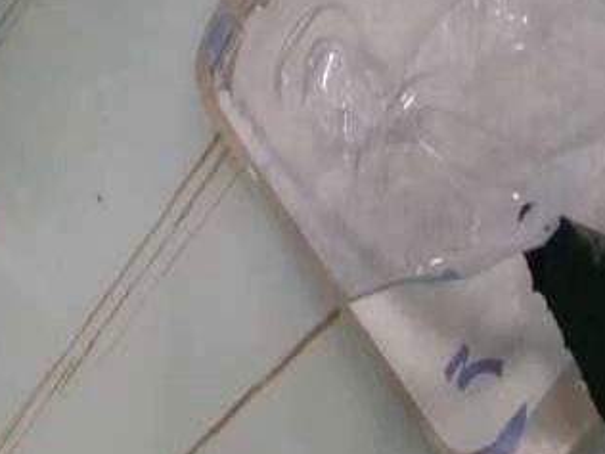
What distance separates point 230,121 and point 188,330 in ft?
0.195

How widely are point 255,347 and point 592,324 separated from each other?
0.338ft

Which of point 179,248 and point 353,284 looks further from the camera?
point 179,248

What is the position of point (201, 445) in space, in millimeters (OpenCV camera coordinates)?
(-32, 51, 192)

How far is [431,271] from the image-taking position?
0.163 metres

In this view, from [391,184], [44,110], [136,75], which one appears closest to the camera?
[391,184]

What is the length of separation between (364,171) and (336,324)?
36 mm

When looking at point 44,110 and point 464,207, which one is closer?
point 464,207

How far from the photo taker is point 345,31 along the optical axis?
213 millimetres

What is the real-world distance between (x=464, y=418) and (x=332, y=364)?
0.038m

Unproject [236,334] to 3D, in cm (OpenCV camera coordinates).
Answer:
(-2.2, 2.6, 19.9)

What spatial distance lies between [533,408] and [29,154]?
0.320 metres

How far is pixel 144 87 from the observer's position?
0.964 feet

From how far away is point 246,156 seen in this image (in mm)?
217

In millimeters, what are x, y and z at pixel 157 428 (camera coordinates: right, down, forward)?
(-49, 51, 206)

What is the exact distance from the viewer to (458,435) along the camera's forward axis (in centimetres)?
14.5

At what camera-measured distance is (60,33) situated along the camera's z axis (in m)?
0.401

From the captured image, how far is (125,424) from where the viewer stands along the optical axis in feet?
0.715

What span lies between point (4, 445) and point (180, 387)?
11.8 cm

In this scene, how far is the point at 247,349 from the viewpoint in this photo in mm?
193

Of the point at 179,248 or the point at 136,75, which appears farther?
the point at 136,75

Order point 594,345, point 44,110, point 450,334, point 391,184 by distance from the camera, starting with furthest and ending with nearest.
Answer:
point 44,110 → point 391,184 → point 450,334 → point 594,345

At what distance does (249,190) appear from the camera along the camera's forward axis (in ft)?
0.717
